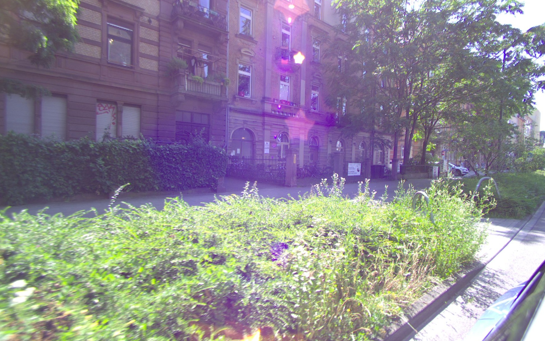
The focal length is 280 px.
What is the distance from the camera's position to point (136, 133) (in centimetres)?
1454

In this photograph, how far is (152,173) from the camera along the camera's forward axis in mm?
9007

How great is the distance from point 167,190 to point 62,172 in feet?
9.58

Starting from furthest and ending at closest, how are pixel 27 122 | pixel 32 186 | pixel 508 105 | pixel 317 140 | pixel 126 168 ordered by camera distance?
1. pixel 317 140
2. pixel 508 105
3. pixel 27 122
4. pixel 126 168
5. pixel 32 186

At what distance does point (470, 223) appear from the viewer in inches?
279

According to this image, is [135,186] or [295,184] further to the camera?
[295,184]

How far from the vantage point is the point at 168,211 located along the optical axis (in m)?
7.01

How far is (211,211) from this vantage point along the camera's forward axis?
23.6 feet

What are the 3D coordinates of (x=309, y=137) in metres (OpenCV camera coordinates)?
(2.98, -2.57, 22.96)

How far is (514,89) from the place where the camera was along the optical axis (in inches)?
558

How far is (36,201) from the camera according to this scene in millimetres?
7205

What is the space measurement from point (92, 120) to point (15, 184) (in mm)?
6949

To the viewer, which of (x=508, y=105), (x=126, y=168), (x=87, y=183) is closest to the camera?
(x=87, y=183)

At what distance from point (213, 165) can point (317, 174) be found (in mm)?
13186

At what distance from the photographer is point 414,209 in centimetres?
490

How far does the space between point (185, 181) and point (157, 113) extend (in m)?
6.77

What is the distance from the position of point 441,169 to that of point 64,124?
27.6 meters

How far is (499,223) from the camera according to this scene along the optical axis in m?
7.17

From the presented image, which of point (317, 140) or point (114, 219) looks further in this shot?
point (317, 140)

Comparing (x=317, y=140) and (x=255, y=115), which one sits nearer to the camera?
(x=255, y=115)

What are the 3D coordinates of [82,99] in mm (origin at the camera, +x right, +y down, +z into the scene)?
(-8553, -3071, 12706)

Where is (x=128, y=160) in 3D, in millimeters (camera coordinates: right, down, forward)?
(-4355, -305, 8542)

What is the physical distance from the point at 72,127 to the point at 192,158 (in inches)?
268
